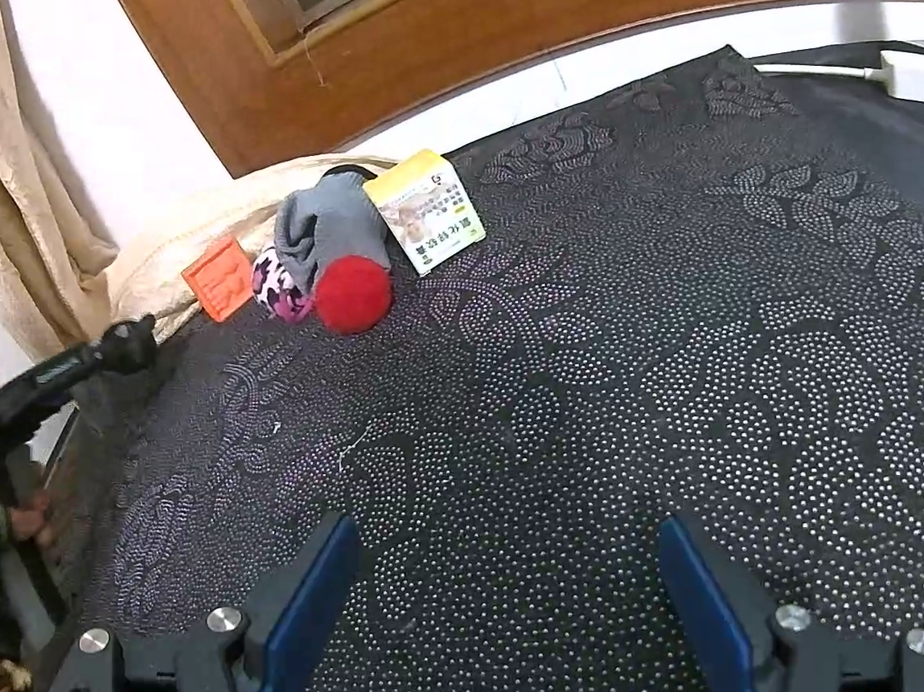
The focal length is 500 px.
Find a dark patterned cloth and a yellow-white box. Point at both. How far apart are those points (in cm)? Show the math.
Dark patterned cloth: pixel (679, 363), depth ≈ 16.3 cm
Yellow-white box: pixel (425, 210), depth ≈ 24.5 cm
Gap in the image plane ≈ 13.2 cm
Depth gap = 24.5 − 16.3 = 8.2 cm
Distance = √(gap in the image plane² + depth gap²) = √(13.2² + 8.2²) = 15.5 cm
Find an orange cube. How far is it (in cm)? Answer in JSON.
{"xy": [220, 280], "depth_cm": 35.0}
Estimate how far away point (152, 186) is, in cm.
41.3
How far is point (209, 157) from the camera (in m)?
0.403
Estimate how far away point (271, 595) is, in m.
0.078
